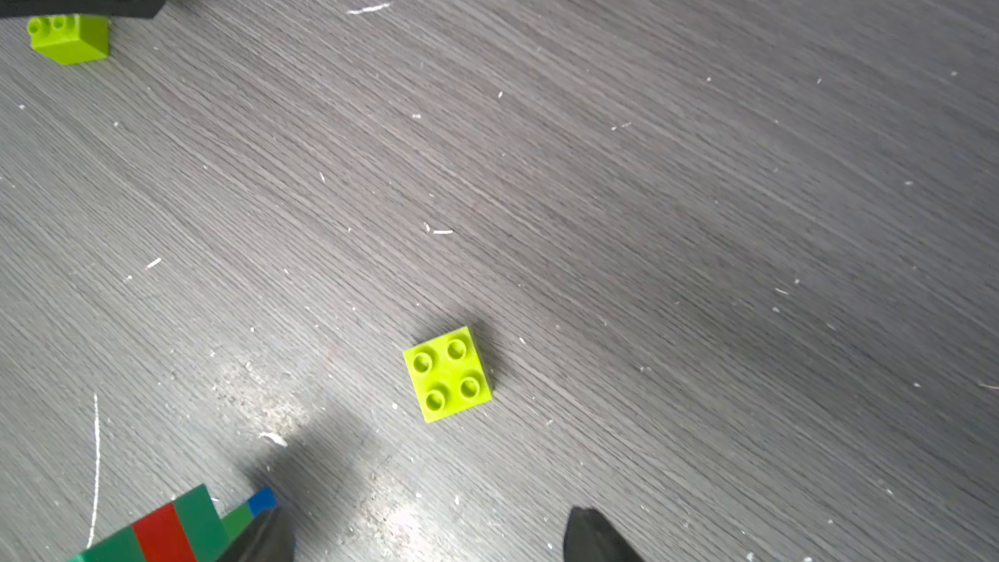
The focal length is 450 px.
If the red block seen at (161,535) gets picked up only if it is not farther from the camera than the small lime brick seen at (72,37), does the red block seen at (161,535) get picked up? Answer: yes
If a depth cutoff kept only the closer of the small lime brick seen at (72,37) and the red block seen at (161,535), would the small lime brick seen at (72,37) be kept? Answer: no
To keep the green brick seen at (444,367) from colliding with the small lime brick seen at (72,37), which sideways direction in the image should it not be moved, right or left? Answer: left
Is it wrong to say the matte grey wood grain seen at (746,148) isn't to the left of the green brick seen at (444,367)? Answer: no
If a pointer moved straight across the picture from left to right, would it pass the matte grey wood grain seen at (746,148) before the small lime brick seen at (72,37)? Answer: no
